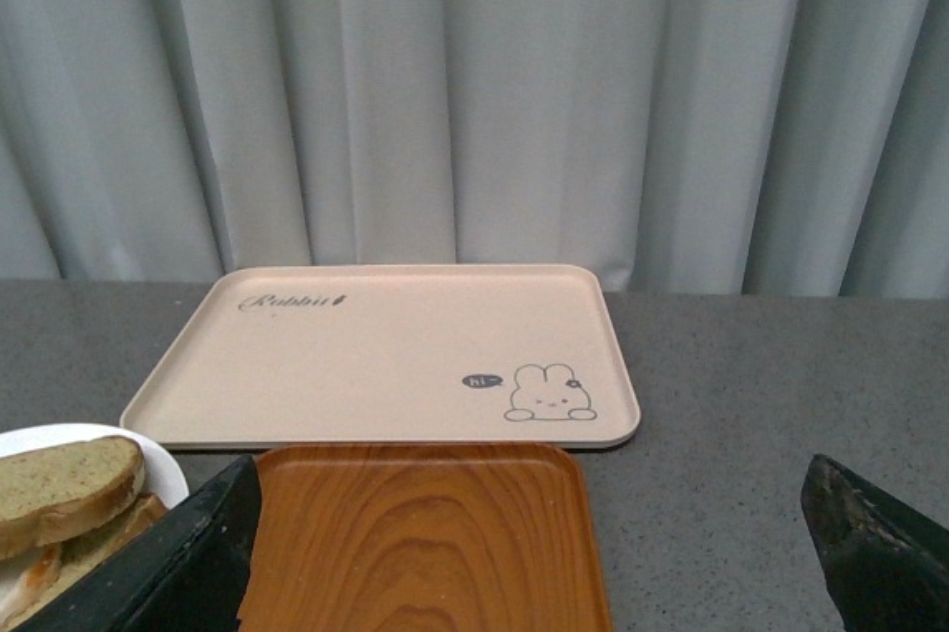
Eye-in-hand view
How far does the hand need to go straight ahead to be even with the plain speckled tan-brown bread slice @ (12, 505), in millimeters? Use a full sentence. The forward distance from the fingertips along the gripper's axis to the plain speckled tan-brown bread slice @ (12, 505) is 156mm.
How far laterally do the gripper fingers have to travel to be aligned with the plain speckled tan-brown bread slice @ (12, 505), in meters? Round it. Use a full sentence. To line the gripper up with the plain speckled tan-brown bread slice @ (12, 505), it needs to move 0.23m to the left.
